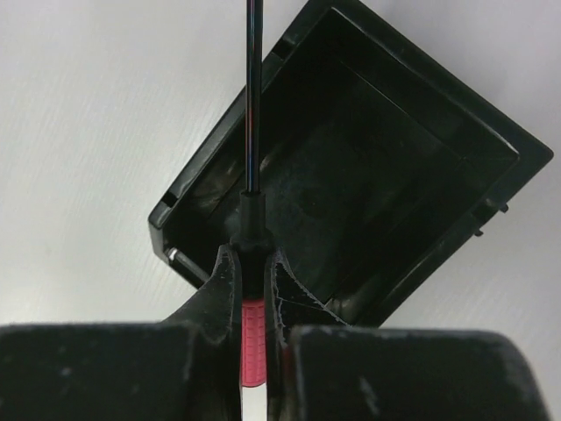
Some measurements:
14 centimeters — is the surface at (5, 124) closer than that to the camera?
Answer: no
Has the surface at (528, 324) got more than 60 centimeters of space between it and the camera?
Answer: no
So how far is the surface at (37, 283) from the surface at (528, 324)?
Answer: 36.0 centimeters
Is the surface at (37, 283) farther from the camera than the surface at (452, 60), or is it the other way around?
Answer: the surface at (37, 283)
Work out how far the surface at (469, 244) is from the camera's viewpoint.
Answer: 24.1 centimeters
